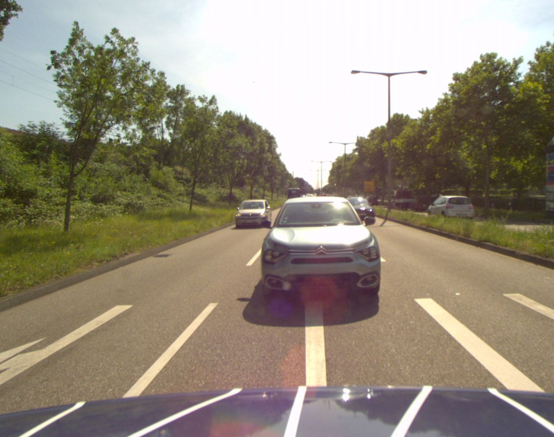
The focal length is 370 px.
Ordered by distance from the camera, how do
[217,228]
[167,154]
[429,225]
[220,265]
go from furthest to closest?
[167,154], [217,228], [429,225], [220,265]

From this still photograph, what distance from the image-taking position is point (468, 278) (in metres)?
6.86

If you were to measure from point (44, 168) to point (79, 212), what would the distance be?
3481 mm

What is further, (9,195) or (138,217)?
(138,217)

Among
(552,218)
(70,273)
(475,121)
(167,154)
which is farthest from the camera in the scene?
(167,154)

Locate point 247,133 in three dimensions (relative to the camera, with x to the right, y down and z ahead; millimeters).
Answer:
(-2934, -9257, 40099)

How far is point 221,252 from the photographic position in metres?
11.7

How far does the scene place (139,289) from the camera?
737 centimetres

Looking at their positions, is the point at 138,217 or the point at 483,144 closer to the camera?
the point at 138,217

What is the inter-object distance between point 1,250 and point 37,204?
216 inches

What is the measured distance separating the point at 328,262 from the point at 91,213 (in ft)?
52.7

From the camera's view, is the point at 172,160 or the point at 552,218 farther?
the point at 172,160

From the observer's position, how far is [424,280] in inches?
268

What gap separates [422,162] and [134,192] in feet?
107

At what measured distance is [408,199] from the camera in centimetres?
3773

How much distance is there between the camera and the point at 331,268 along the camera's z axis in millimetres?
4876

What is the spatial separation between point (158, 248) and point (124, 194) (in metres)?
13.0

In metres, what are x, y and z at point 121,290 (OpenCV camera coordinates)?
(-2.91, 1.36, 7.34)

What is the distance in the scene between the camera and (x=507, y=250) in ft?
28.1

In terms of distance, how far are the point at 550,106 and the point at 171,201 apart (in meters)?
29.6

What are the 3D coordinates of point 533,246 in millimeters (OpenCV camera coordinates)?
(6125, 661, 8396)

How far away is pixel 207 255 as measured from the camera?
36.9 ft

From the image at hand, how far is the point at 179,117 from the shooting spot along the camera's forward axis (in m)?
42.1
